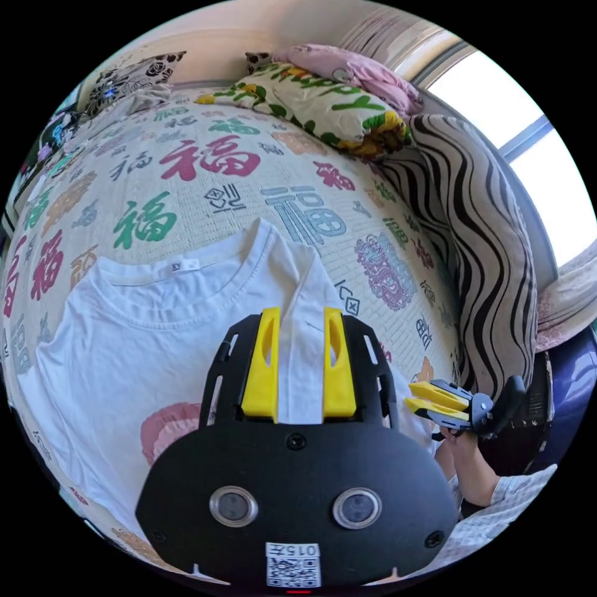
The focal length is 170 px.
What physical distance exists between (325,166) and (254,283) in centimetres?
45.8

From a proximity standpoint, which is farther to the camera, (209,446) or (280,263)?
(280,263)

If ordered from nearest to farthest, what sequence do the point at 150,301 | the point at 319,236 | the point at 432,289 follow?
the point at 150,301, the point at 319,236, the point at 432,289

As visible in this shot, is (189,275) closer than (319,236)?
Yes

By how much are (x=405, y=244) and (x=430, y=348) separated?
31.3 centimetres

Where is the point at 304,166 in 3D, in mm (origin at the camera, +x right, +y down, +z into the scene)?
(8, -370, 386)

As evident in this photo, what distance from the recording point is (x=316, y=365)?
0.227m

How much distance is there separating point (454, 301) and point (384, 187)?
1.734 feet

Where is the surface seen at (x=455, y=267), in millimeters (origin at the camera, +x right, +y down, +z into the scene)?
(630, -152, 536)

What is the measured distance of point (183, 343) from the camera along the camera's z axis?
17.4cm

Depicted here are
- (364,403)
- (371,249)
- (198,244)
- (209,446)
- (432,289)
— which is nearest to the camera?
(209,446)

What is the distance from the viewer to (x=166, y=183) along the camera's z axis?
221 millimetres

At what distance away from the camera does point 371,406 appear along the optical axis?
60 millimetres

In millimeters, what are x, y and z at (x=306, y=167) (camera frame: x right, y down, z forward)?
(13, -369, 387)

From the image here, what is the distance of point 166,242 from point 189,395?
0.206m

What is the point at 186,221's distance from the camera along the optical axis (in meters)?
0.218

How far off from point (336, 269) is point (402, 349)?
0.673ft

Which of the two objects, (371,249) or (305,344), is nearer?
(305,344)

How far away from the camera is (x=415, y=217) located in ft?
1.971

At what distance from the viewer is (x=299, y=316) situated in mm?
240

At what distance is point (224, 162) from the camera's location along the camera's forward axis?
0.926ft

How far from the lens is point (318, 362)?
0.229 m

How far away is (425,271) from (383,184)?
40.4cm
